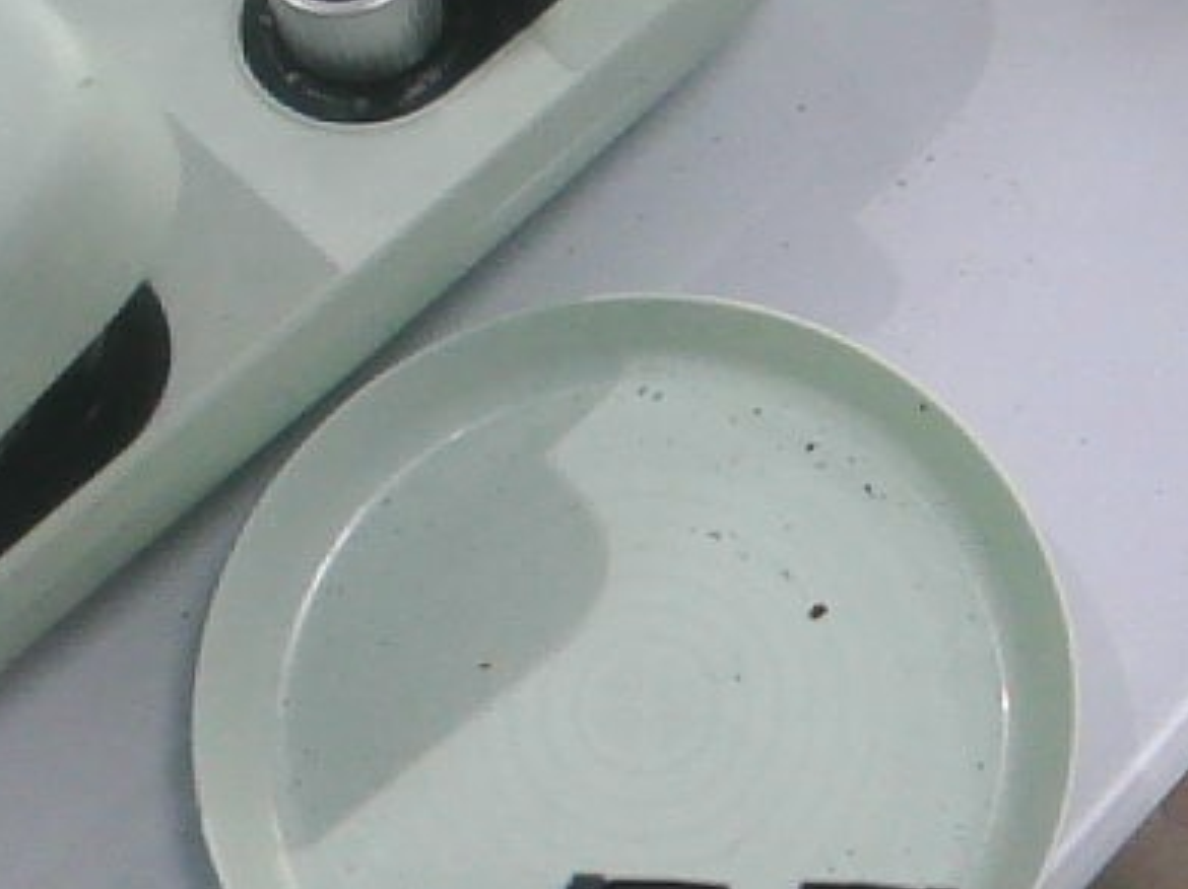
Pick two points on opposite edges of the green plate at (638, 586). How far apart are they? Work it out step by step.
Physical size ≈ 18.4 cm
Opposite edges: (197, 747), (1051, 573)
Size in the image = √((1051 - 197)² + (747 - 573)²) = 872 px
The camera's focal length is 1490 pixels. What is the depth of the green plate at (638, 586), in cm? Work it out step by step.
Distance = focal length × physical size / size in the image = 1490 × 18.4 / 872 = 31.4 cm
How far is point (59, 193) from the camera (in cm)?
23.2
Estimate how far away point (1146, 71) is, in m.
0.38
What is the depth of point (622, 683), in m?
0.33
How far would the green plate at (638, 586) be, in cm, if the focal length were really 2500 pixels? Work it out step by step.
Distance = focal length × physical size / size in the image = 2500 × 18.4 / 872 = 52.8 cm
